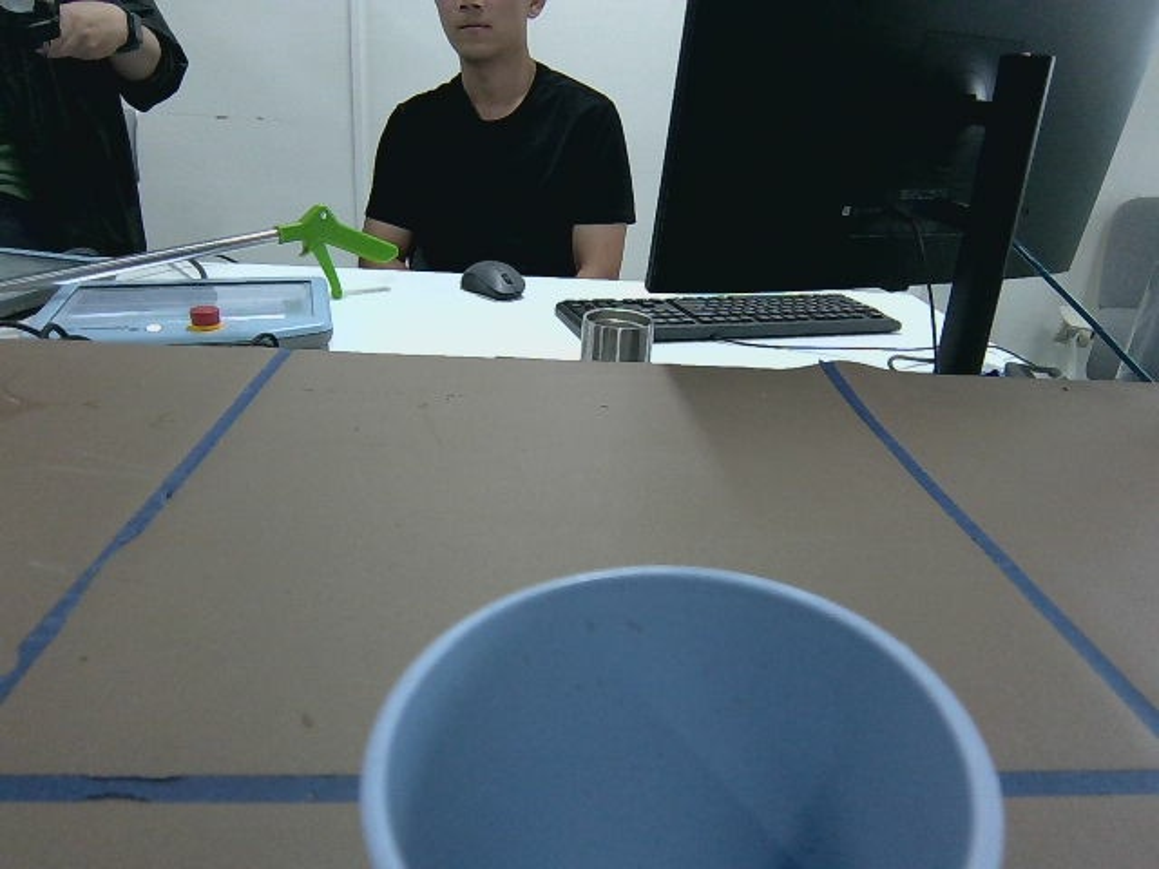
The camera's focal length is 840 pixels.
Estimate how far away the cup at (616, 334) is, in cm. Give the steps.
Real size ≈ 5.7 cm
Opposite edges: (580, 334), (652, 334)
Size in the image = 652 − 580 = 72 px
Distance = focal length × real size ÷ size in the image = 840 × 5.7 ÷ 72 = 66.5 cm
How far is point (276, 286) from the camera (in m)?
1.030
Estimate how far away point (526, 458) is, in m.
0.464
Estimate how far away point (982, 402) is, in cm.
59.2
